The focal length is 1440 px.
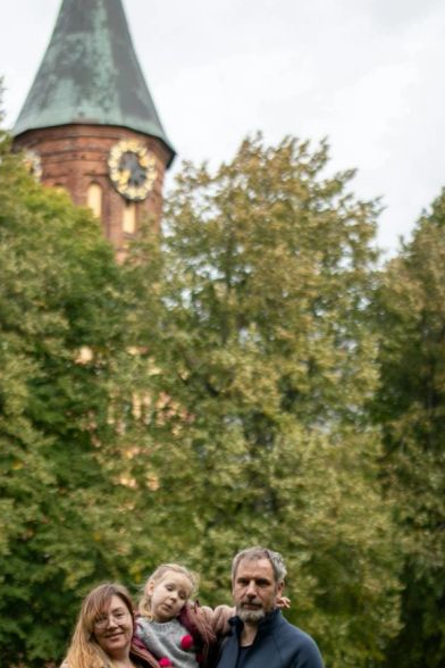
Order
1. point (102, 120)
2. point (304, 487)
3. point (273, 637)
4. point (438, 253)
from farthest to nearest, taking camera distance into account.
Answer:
point (102, 120)
point (438, 253)
point (304, 487)
point (273, 637)

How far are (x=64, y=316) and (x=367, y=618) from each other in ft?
36.8

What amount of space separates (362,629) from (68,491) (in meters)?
8.23

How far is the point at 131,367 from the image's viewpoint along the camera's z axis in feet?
112

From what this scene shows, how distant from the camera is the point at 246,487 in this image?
3259 centimetres

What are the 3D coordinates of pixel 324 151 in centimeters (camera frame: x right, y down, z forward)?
(254, -456, 3745)

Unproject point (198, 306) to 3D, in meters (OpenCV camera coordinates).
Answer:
(-0.60, -0.67, 35.58)

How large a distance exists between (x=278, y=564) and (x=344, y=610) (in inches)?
1098

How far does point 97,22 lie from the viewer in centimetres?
6833

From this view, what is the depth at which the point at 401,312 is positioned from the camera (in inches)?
1494

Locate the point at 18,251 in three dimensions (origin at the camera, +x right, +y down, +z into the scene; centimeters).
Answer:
(-502, -203, 3573)

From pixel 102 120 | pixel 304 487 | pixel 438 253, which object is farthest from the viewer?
pixel 102 120

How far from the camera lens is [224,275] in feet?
117

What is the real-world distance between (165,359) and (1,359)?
155 inches

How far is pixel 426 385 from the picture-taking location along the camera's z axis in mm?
39690

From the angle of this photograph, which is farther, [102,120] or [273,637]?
[102,120]

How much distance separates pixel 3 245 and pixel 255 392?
23.3 ft

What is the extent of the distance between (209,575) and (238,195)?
382 inches

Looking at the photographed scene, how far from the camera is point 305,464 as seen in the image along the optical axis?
3218 centimetres

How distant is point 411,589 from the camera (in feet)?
127

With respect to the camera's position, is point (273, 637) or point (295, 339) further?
point (295, 339)

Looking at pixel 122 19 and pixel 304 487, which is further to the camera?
pixel 122 19

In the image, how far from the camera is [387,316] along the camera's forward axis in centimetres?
3918
